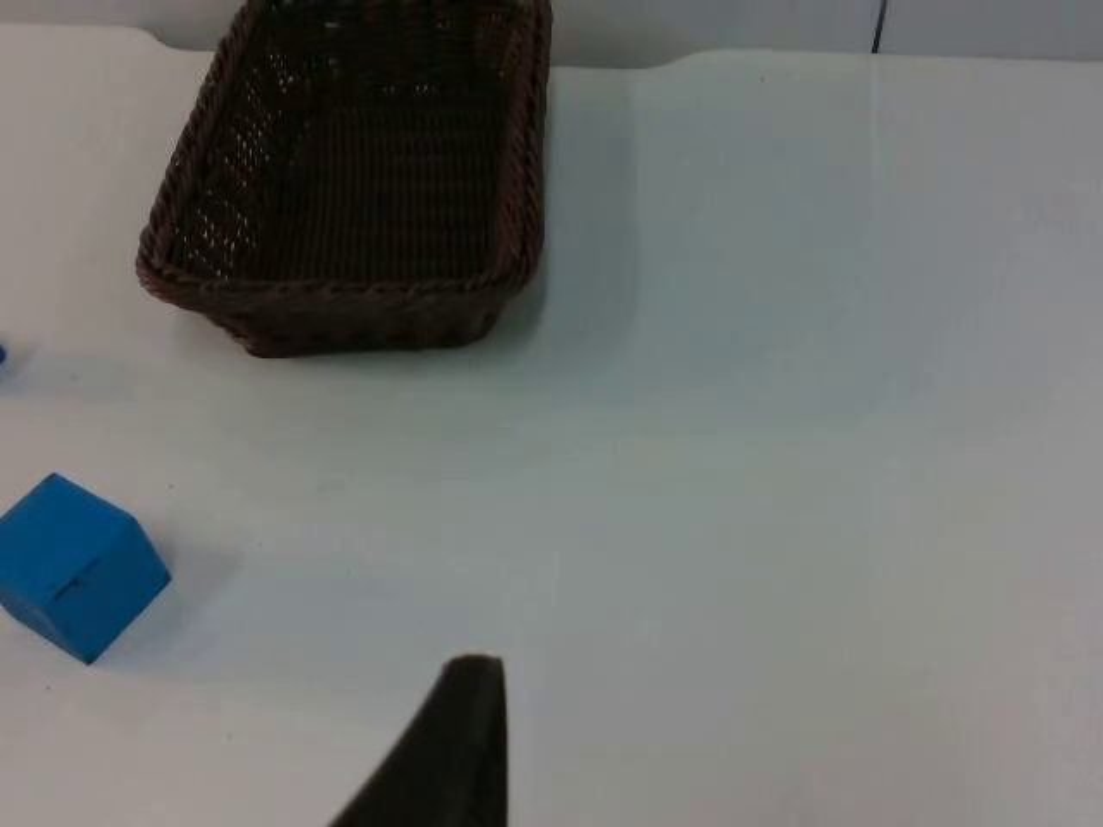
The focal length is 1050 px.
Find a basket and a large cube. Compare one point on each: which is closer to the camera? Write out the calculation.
Basket: pixel (354, 164), depth: about 66.5 cm
Large cube: pixel (78, 567), depth: about 41.9 cm
Comparison: 41.9 < 66.5
Answer: large cube
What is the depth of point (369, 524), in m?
0.486
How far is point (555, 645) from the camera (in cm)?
44.0
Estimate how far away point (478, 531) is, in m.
0.480
